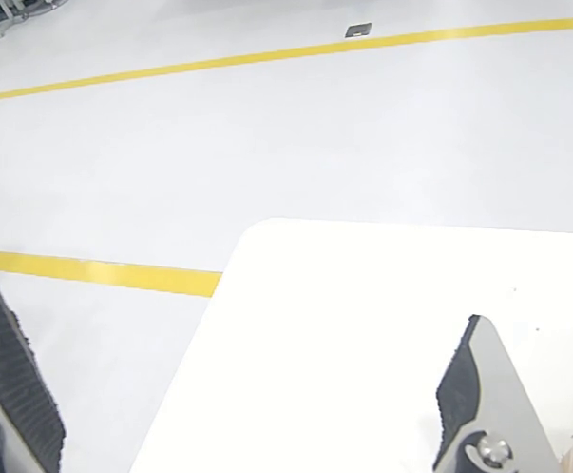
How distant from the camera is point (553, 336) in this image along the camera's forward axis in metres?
0.482

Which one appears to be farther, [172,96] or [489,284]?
[172,96]

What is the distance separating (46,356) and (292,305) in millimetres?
1170

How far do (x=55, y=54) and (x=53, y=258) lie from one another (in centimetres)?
217.5

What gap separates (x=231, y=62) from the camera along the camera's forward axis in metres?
2.457

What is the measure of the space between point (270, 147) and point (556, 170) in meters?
0.985

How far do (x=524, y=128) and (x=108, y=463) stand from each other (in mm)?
1676

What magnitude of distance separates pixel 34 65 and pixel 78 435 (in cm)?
297.6

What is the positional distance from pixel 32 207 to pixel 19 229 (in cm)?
13.4

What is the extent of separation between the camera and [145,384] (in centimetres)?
124.2

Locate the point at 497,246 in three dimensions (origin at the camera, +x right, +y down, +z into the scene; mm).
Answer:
(253, 14, 573)

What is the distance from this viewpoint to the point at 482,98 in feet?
5.898

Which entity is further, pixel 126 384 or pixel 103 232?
pixel 103 232

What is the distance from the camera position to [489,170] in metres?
1.543

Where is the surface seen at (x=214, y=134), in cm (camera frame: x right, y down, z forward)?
(-31.8, -44.3, 203.9)

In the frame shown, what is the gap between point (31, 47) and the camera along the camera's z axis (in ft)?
11.479

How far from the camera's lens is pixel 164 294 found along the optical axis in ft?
4.793

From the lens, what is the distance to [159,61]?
2696mm

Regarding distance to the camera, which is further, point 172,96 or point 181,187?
point 172,96

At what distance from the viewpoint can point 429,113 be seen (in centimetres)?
180.9

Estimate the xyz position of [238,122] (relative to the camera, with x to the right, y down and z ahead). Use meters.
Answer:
(-0.215, -0.497, 2.058)

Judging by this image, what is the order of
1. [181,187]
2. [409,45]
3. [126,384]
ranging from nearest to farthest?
[126,384], [181,187], [409,45]

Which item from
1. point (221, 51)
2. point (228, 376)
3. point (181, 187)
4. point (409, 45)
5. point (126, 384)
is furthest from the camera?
point (221, 51)
